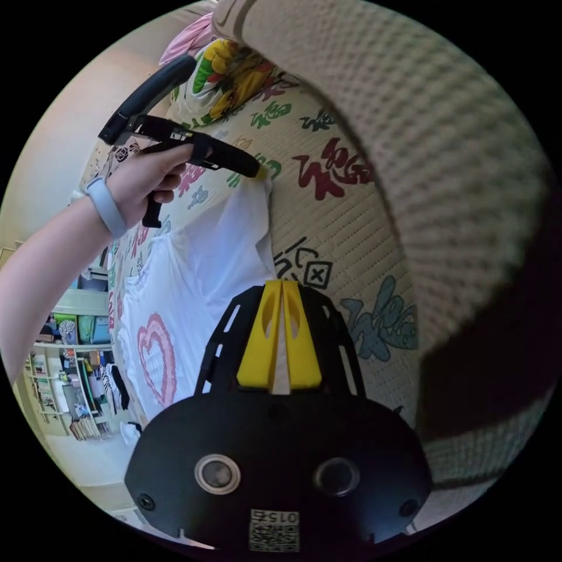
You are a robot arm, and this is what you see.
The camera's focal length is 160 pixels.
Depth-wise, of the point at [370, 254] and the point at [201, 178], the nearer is the point at [370, 254].
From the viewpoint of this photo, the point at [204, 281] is 8.5 inches away.
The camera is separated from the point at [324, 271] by 6.1 inches.
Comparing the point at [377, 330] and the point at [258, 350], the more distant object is the point at [377, 330].
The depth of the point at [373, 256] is 5.5 inches.
